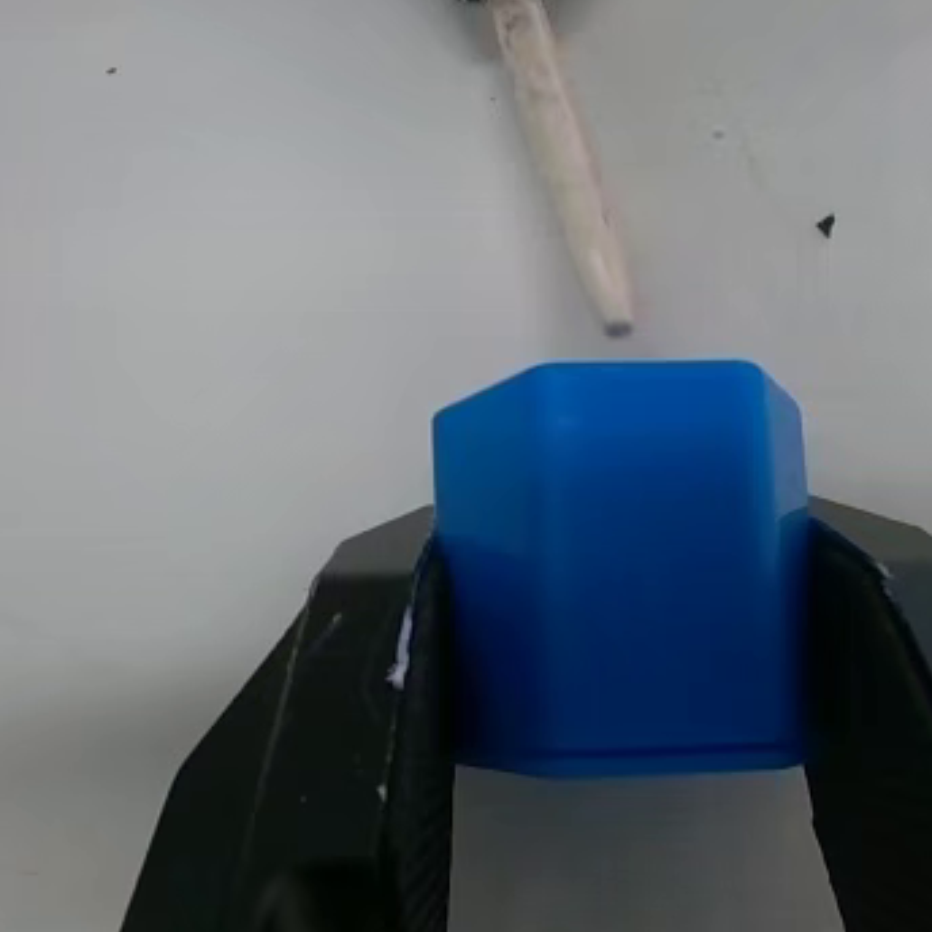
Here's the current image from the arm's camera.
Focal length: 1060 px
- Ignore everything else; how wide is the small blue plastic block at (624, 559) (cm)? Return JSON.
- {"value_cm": 2.8}
